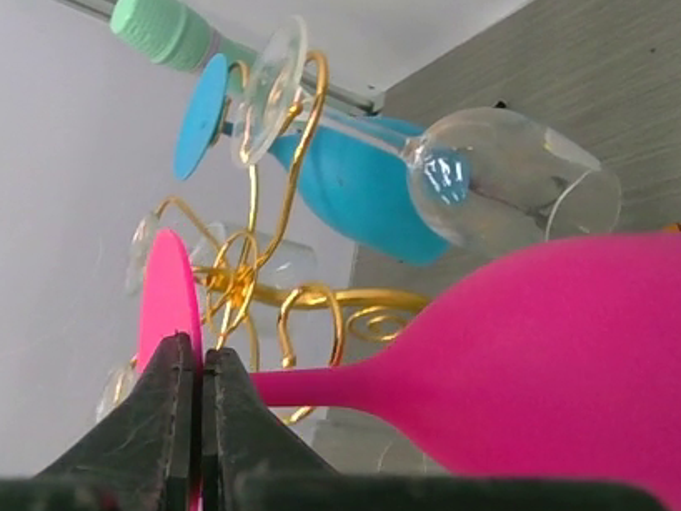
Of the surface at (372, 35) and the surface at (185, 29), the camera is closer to the surface at (185, 29).
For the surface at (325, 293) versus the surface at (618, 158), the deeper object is the surface at (618, 158).
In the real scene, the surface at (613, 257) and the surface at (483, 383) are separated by 47 mm, point to point.
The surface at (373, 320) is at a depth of 413 mm.
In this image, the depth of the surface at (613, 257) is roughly 190 mm.
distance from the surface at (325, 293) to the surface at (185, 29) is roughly 223 mm
